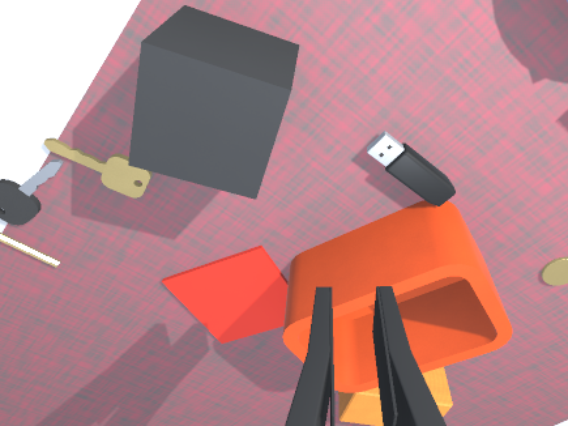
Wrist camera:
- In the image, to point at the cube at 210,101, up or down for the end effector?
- up
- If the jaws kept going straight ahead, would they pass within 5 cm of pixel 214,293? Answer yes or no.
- no
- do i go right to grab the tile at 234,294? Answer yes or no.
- no
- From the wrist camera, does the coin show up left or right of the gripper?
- right
